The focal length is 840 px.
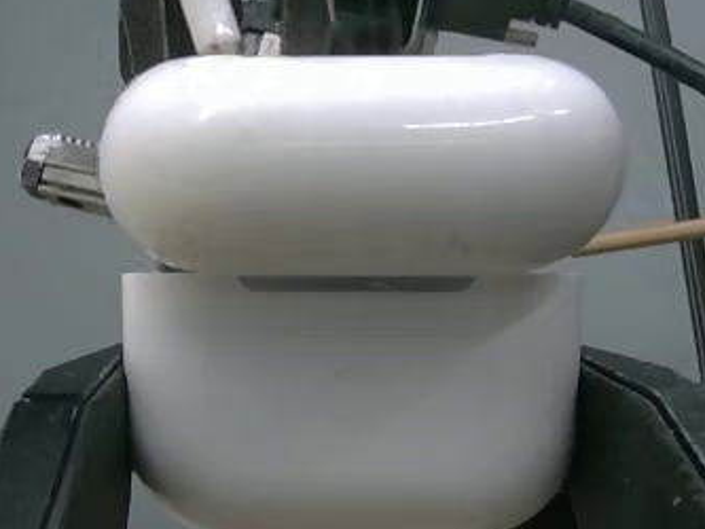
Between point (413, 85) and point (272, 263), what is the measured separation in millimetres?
21

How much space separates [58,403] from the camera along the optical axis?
3.07 inches

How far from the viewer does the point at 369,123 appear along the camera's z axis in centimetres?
7.5

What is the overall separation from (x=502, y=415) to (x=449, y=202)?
0.081ft

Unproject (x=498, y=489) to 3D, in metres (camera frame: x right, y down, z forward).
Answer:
(0.015, 0.024, 0.088)

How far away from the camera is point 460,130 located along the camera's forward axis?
7.6cm

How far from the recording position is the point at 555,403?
3.47 inches

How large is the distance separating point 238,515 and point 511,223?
4.1cm

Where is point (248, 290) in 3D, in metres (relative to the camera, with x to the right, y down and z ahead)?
(-0.011, 0.003, 0.085)

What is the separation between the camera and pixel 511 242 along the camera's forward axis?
0.262 ft

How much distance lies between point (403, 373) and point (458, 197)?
2.0 cm

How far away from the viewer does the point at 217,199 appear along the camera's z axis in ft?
0.247

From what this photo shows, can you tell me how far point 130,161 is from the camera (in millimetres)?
75

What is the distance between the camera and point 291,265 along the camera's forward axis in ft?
0.262

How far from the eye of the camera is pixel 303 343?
0.085m

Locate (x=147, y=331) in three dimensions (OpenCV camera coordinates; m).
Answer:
(-0.022, 0.007, 0.087)

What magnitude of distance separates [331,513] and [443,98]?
1.71 inches
